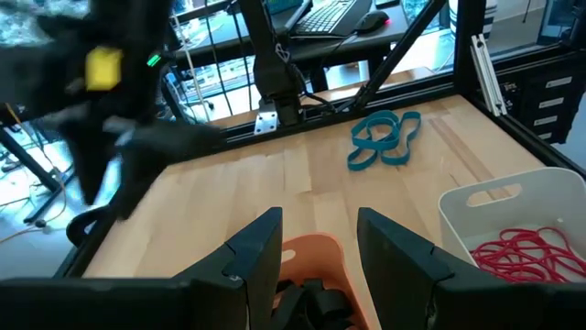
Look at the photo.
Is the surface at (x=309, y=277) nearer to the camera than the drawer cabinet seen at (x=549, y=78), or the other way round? The surface at (x=309, y=277)
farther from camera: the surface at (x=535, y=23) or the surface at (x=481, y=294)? The surface at (x=535, y=23)
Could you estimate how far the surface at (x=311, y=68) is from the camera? 839 millimeters
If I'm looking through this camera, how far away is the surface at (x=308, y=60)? 828 millimeters
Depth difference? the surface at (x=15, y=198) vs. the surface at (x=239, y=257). 2607 millimeters
